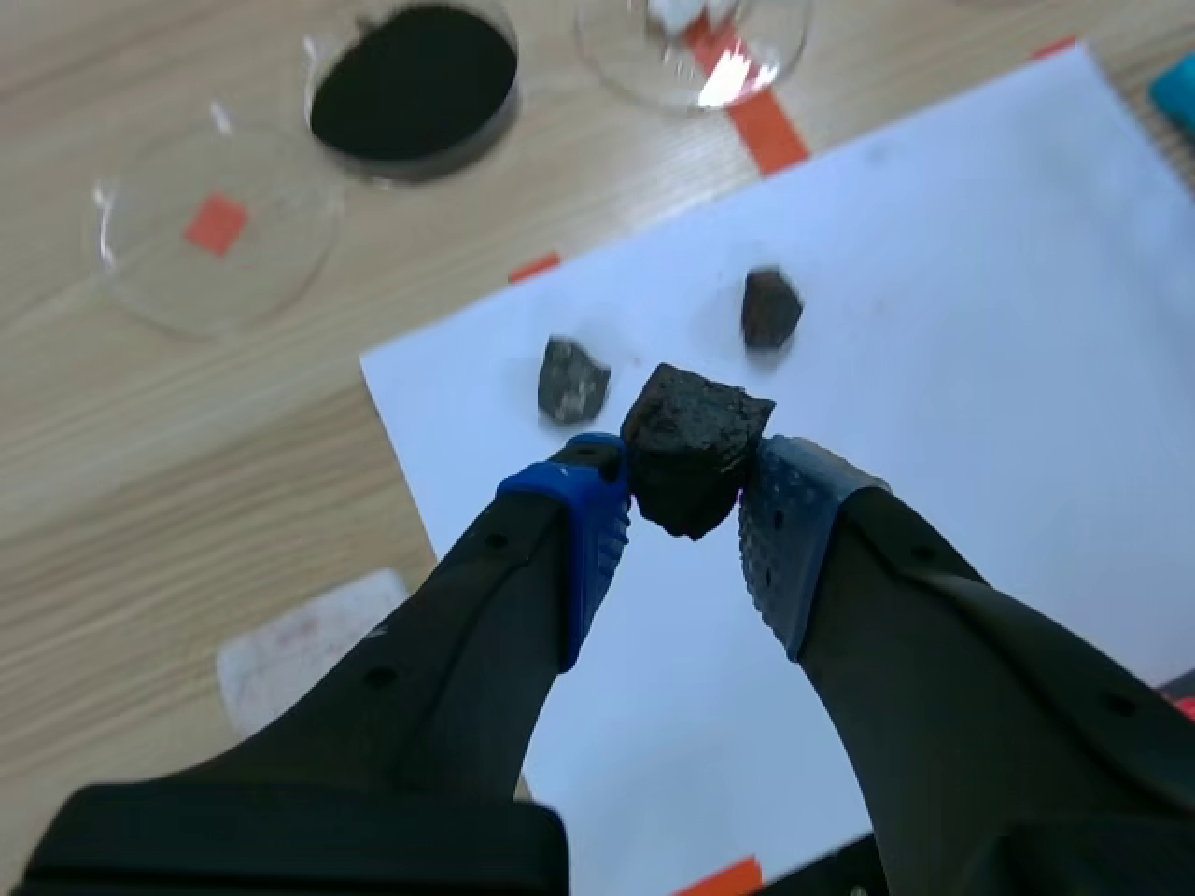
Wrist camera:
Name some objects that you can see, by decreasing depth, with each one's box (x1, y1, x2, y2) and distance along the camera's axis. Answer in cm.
1. clear glass dish: [575, 0, 812, 110]; 27.7 cm
2. orange tape: [685, 17, 810, 175]; 27.1 cm
3. orange tape: [185, 194, 248, 258]; 27.0 cm
4. clear glass dish: [95, 108, 342, 338]; 27.0 cm
5. white paper sheet: [362, 49, 1195, 896]; 25.3 cm
6. white eraser: [217, 569, 407, 737]; 22.0 cm
7. blue object: [497, 433, 631, 670]; 11.5 cm
8. blue object: [739, 437, 889, 663]; 11.2 cm

